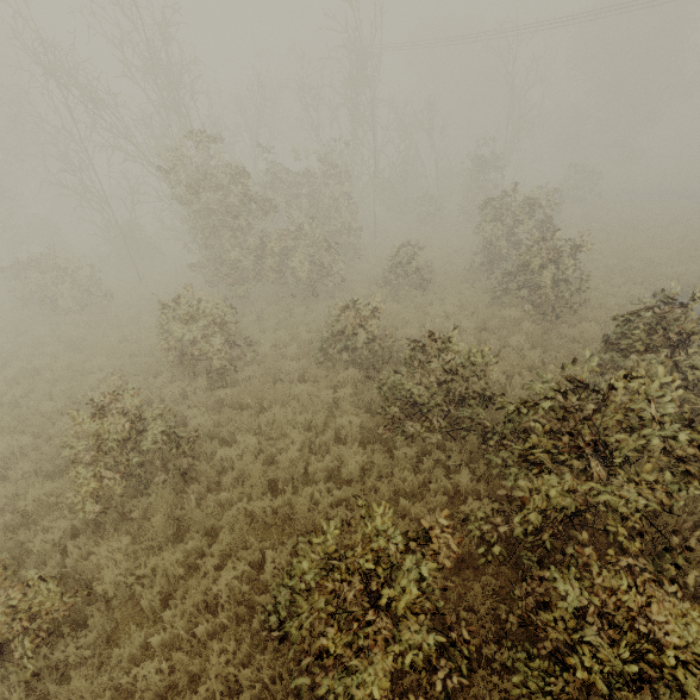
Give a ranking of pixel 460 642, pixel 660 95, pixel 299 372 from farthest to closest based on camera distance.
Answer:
pixel 660 95, pixel 299 372, pixel 460 642

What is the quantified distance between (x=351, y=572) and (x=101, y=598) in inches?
160

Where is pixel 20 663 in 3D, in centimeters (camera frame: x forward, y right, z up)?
(439, -380, -363)

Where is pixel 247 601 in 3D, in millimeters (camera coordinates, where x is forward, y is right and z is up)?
(5579, -1524, -3745)

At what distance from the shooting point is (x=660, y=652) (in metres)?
3.20

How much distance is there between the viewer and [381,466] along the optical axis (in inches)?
290

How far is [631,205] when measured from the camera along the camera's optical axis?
2767cm

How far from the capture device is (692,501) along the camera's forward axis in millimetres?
5861

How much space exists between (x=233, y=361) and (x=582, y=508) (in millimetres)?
9239

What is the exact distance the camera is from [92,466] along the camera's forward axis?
6.61 meters

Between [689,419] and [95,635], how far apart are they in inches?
311

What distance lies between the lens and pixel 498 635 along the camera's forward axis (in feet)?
15.4

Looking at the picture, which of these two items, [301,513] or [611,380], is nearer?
[611,380]

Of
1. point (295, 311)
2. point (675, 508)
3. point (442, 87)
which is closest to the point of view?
point (675, 508)

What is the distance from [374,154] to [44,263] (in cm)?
1743

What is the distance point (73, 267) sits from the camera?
16.6 metres

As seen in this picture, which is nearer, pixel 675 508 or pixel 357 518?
pixel 357 518

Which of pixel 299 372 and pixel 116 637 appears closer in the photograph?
pixel 116 637

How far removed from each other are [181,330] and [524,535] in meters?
9.03

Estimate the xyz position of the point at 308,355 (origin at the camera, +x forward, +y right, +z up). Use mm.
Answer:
(11513, -1224, -178)
